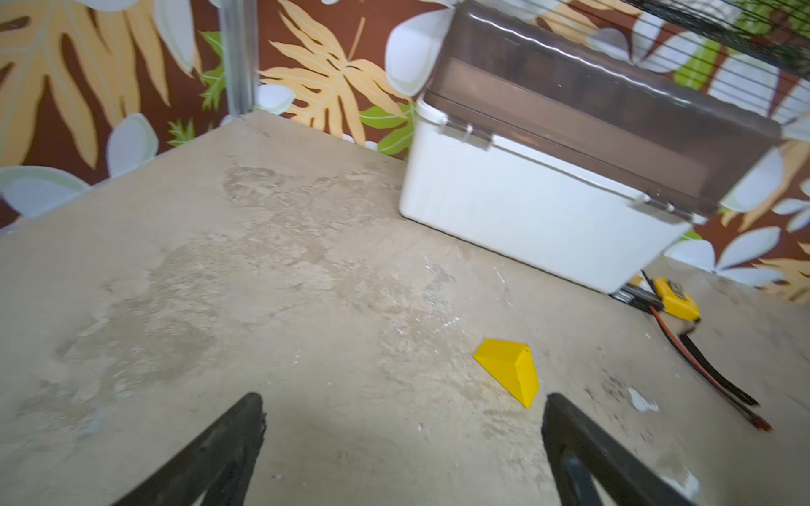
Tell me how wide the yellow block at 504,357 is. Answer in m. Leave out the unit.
0.037
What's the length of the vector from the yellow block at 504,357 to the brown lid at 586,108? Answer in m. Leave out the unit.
0.229
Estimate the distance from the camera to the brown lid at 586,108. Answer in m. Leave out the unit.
0.268
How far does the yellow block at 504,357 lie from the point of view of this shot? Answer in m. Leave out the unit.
0.241
